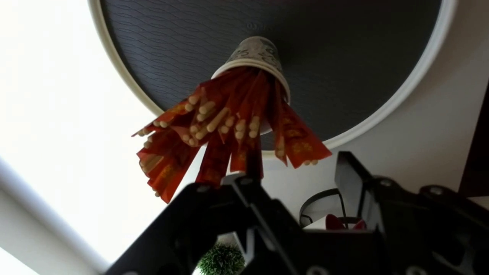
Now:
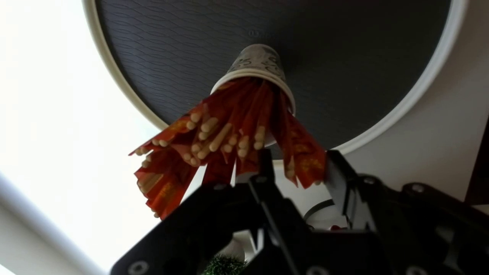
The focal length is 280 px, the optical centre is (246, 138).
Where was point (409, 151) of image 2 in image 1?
[403, 142]
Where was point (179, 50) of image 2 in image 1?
[180, 42]
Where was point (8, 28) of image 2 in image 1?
[14, 20]
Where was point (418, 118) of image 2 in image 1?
[412, 110]
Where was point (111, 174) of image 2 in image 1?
[113, 164]
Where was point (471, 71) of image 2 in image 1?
[463, 64]
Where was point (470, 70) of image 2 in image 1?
[462, 63]
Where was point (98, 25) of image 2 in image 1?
[101, 17]
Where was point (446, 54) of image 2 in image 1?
[438, 47]
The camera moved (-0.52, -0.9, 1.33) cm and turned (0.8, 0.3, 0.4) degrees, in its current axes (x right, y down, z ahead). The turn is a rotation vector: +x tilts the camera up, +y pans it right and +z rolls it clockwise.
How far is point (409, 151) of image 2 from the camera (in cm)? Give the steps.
In image 1: (403, 142)
Lens distortion: small
With the camera's turn undone = (403, 142) rotated by (-0.8, -0.3, -0.4) degrees = (401, 145)
Shift in x = 401 − 409 = -8 px, too small to triangulate
Estimated depth ≈ 45.6 cm
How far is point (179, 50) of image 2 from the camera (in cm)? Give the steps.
In image 1: (180, 42)
Lens distortion: small
With the camera's turn undone = (180, 42) rotated by (-0.8, -0.3, -0.4) degrees = (178, 47)
Shift in y = 47 − 50 = -3 px, too small to triangulate
Estimated depth ≈ 38.8 cm
